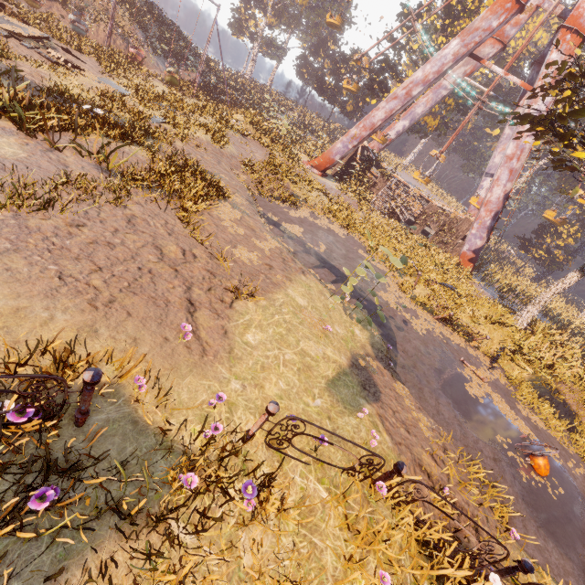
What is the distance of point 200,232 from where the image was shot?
7742 millimetres

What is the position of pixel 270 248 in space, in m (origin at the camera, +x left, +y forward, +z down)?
(0.71, 9.28, -1.41)

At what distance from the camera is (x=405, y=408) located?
7199mm

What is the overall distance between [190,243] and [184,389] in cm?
399

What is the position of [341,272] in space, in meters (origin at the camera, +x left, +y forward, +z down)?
(-2.03, 12.16, -0.82)

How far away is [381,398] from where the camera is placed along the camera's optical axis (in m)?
6.91

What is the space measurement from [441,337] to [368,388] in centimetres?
713

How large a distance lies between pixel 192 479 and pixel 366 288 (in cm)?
1026

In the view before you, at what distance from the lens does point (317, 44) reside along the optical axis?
50281mm

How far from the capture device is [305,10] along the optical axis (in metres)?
47.4

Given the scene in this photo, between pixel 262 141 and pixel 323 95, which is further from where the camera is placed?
pixel 323 95

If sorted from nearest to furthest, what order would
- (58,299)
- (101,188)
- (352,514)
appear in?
(352,514) → (58,299) → (101,188)

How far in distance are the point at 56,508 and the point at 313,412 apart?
345cm

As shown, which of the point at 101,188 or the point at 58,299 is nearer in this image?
the point at 58,299

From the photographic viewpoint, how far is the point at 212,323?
548cm

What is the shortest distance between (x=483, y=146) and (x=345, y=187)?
7154 centimetres

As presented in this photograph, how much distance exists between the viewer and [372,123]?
23.4m

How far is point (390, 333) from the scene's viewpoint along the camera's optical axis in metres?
10.3

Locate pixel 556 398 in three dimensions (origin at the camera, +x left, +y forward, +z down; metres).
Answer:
(-11.27, 12.50, 4.55)

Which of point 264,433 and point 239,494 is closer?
point 239,494

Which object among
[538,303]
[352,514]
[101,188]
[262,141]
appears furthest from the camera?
[262,141]

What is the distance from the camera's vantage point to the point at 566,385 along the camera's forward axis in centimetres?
1290

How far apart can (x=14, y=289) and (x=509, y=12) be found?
29689 millimetres
